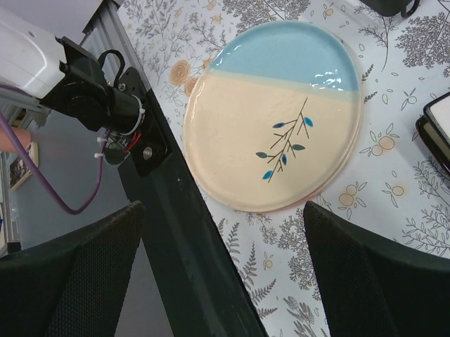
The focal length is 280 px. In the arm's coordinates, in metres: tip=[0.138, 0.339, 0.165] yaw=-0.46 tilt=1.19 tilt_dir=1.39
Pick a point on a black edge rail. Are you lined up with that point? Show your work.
Black edge rail: pixel (190, 267)
Spot straight below the gripper: (310, 220)
Error right in the picture ≈ -0.155 m
Error up in the picture ≈ -0.052 m
Picture right, in the arm's axes = (cos(yaw), sin(yaw)) = (cos(-0.46), sin(-0.46)) = (0.896, -0.444)
Picture up, in the arm's axes = (-sin(yaw), cos(yaw)) = (0.444, 0.896)
Move = error right · picture right + error up · picture up = -0.155 · (0.896, -0.444) + (-0.052) · (0.444, 0.896) = (-0.162, 0.022) m
Target = tip + move = (0.138, 0.339) + (-0.162, 0.022) = (-0.024, 0.361) m
Length of the move = √((-0.162)² + 0.022²) = 0.163 m
Lined up (within 0.02 m)? 0.163 ≥ 0.02, so no
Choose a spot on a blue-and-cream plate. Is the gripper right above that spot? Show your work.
Blue-and-cream plate: pixel (274, 115)
Spot straight below the gripper: (310, 220)
Error right in the picture ≈ -0.023 m
Error up in the picture ≈ 0.108 m
Picture right, in the arm's axes = (cos(yaw), sin(yaw)) = (cos(-0.46), sin(-0.46)) = (0.896, -0.444)
Picture up, in the arm's axes = (-sin(yaw), cos(yaw)) = (0.444, 0.896)
Move = error right · picture right + error up · picture up = -0.023 · (0.896, -0.444) + 0.108 · (0.444, 0.896) = (0.027, 0.107) m
Target = tip + move = (0.138, 0.339) + (0.027, 0.107) = (0.165, 0.446) m
Length of the move = √(0.027² + 0.107²) = 0.110 m
Lined up (within 0.02 m)? 0.110 ≥ 0.02, so no
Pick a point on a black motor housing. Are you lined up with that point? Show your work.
Black motor housing: pixel (105, 105)
Spot straight below the gripper: (310, 220)
Error right in the picture ≈ -0.230 m
Error up in the picture ≈ 0.152 m
Picture right, in the arm's axes = (cos(yaw), sin(yaw)) = (cos(-0.46), sin(-0.46)) = (0.896, -0.444)
Picture up, in the arm's axes = (-sin(yaw), cos(yaw)) = (0.444, 0.896)
Move = error right · picture right + error up · picture up = -0.230 · (0.896, -0.444) + 0.152 · (0.444, 0.896) = (-0.139, 0.238) m
Target = tip + move = (0.138, 0.339) + (-0.139, 0.238) = (-0.001, 0.577) m
Length of the move = √((-0.139)² + 0.238²) = 0.276 m
Lined up (within 0.02 m)? 0.276 ≥ 0.02, so no
